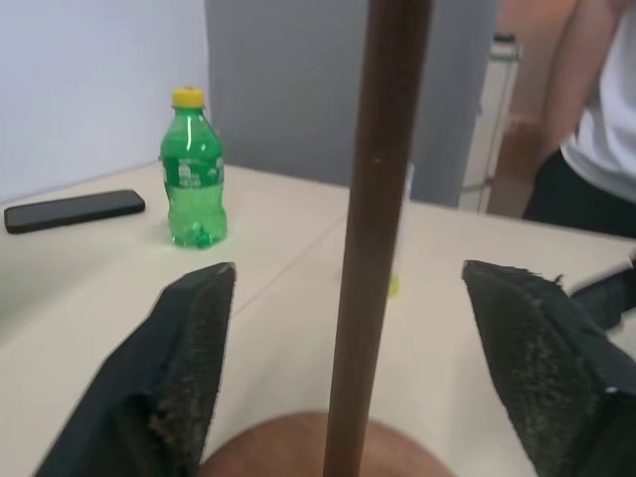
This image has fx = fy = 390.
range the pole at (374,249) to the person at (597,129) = 761mm
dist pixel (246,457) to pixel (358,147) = 174mm
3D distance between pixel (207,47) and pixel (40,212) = 463mm
